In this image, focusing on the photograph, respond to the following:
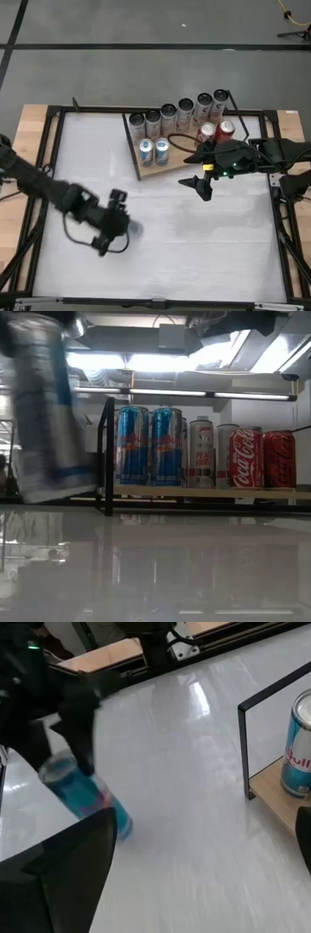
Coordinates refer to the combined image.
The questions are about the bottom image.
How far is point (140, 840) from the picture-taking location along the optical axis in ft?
1.361

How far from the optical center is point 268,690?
0.258 m

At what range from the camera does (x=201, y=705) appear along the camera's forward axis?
20.67 inches

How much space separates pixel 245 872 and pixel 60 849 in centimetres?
32.4

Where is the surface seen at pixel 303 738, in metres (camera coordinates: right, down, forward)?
(0.135, -0.036, 0.244)

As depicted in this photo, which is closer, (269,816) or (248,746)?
(269,816)

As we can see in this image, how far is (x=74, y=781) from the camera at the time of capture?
1.020ft

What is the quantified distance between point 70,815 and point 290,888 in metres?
0.346

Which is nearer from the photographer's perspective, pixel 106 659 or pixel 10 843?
pixel 10 843

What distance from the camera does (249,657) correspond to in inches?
21.93

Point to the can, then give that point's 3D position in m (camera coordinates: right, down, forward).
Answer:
(83, 799), at (-0.081, 0.025, 0.326)

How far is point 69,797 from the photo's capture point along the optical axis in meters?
0.319

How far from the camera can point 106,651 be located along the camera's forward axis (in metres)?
0.708

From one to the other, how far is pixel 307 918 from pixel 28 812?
0.452m

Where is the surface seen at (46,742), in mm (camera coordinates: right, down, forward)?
(-127, -41, 340)

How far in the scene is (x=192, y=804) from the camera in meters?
0.420

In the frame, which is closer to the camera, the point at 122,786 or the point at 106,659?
the point at 122,786

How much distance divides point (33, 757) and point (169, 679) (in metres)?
0.367
